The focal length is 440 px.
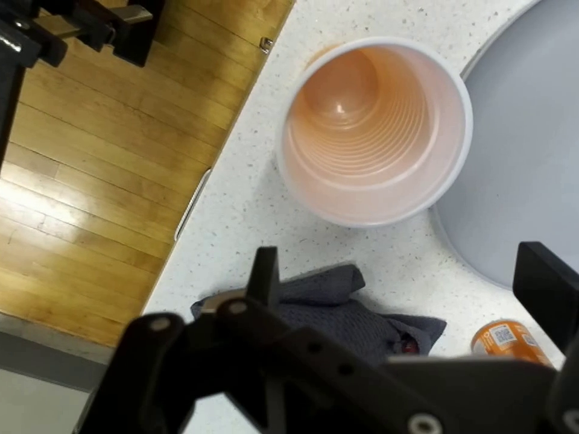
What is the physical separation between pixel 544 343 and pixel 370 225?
325 mm

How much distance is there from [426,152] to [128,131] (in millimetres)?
1117

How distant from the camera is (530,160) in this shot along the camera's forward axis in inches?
13.13

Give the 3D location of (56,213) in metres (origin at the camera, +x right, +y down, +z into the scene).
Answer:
(-0.673, -0.012, 1.322)

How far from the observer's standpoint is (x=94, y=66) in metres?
1.127

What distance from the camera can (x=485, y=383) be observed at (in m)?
0.085

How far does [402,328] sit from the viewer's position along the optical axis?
375 mm

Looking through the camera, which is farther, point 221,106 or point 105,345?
point 105,345

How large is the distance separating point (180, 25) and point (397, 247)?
94.0 cm

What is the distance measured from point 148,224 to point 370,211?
3.986 ft

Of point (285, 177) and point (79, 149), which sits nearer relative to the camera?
point (285, 177)

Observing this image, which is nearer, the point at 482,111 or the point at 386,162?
the point at 386,162

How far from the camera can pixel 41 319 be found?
1.509 metres

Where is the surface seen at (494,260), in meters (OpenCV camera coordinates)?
(0.177, 0.037, 0.372)

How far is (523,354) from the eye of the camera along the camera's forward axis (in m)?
0.377

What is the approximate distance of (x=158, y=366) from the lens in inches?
3.64

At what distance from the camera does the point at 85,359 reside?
5.188ft

